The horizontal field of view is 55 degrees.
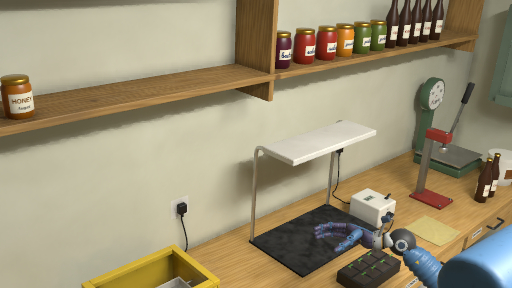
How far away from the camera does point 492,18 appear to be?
306.0 centimetres

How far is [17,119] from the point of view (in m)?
1.17

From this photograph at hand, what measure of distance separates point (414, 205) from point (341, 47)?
88.9 cm

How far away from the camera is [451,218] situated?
2.26m

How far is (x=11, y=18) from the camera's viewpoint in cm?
125.1

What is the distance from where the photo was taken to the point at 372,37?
6.951 ft

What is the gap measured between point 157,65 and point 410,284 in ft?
4.22

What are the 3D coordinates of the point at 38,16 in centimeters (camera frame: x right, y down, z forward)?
(-57.4, -33.6, 129.4)

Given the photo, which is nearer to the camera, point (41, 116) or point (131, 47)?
point (41, 116)

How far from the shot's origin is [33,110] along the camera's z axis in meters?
1.20

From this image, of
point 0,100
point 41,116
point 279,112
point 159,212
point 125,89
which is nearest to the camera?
point 41,116

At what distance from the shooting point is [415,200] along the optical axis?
7.897ft

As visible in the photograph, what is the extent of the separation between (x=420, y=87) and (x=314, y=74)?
0.99 metres

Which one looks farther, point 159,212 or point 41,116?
point 159,212

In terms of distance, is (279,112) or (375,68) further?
(375,68)

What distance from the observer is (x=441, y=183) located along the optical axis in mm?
2595

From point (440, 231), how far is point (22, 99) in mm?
1748

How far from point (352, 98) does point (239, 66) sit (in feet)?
2.75

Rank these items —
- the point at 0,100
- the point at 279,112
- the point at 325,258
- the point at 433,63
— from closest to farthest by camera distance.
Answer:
the point at 0,100, the point at 325,258, the point at 279,112, the point at 433,63

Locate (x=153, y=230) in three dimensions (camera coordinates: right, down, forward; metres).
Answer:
(-0.376, 0.317, 1.798)

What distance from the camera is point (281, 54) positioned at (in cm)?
173.0

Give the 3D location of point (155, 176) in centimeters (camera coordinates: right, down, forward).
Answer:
(-35.4, 11.4, 172.7)

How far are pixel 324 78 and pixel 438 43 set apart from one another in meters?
0.66
